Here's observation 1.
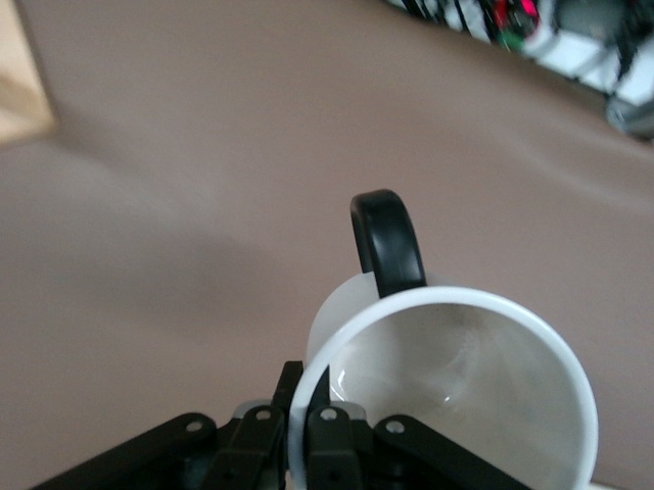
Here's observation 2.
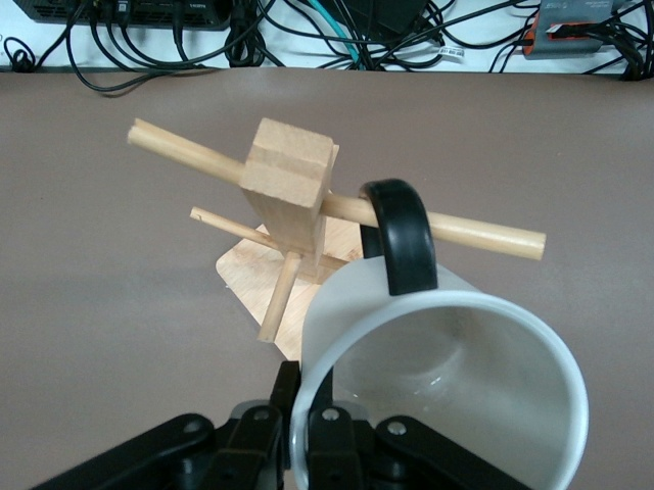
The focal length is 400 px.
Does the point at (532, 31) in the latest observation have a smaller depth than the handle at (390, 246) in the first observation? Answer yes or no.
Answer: no
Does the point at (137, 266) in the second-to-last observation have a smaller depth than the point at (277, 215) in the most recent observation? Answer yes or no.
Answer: no
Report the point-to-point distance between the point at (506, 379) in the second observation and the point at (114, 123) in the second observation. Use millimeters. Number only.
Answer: 516
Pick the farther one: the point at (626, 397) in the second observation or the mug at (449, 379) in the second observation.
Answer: point at (626, 397) in the second observation
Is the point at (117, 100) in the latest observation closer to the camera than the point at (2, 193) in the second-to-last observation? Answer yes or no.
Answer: no
